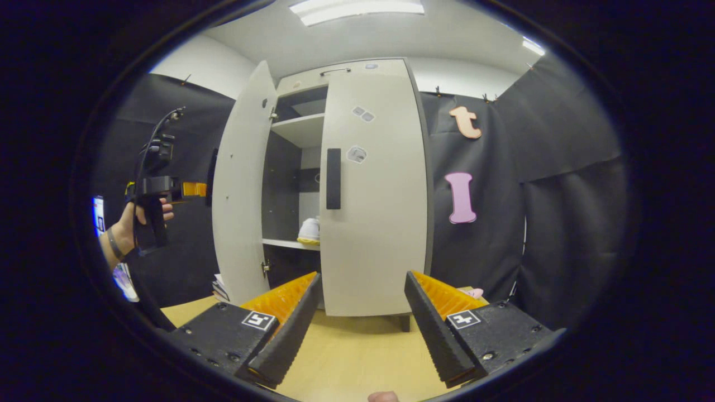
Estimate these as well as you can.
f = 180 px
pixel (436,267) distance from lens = 34.3 in
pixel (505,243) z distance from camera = 30.8 in
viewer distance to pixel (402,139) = 16.2 in
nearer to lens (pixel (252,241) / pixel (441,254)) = pixel (252,241)
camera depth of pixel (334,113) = 16.8 in
